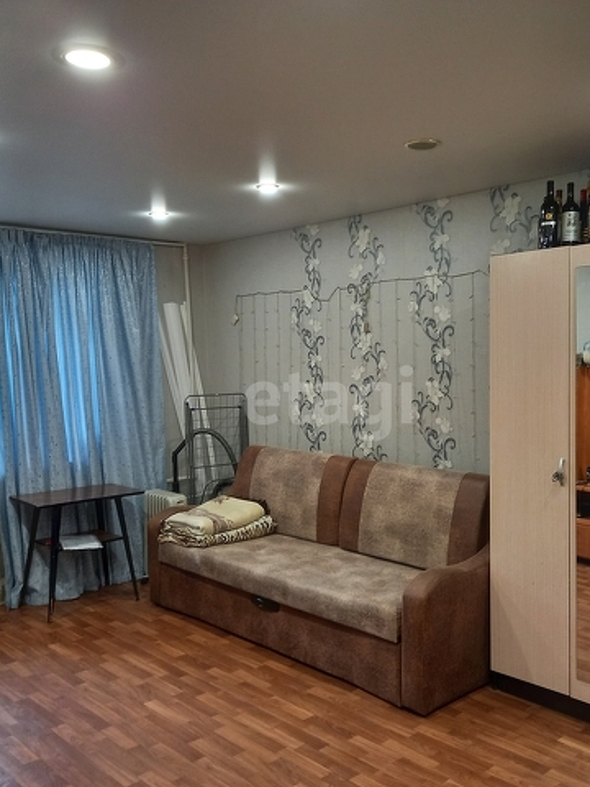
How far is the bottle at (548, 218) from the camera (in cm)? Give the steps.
Edges: (551, 180), (546, 248)
True size ≈ 30.1 cm
Apparent size = sqrt((551 - 546)^2 + (248 - 180)^2) = 68 px
Focal length ≈ 760 px
Distance from the camera = focal length * true size / apparent size = 760 * 30.1 / 68 = 336.4 cm
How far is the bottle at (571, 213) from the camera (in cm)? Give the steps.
Edges: (570, 181), (569, 245)
True size ≈ 27.3 cm
Apparent size = sqrt((570 - 569)^2 + (245 - 181)^2) = 64 px
Distance from the camera = focal length * true size / apparent size = 760 * 27.3 / 64 = 324.2 cm
